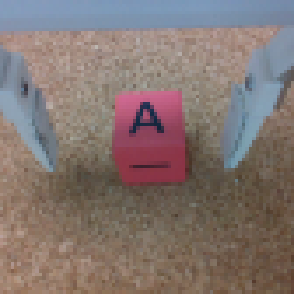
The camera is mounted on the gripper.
Plotting raw top-origin pixel (x, y) centers on a standard y-up chart, which point sits nearer the chart's top, the block at (148, 138) or the cork at (148, 229)?
A. the block B. the cork
Answer: B
Which is safer from a crop that removes the bottom part of the photo, the block at (148, 138) or the cork at (148, 229)?
A. the cork B. the block
Answer: B
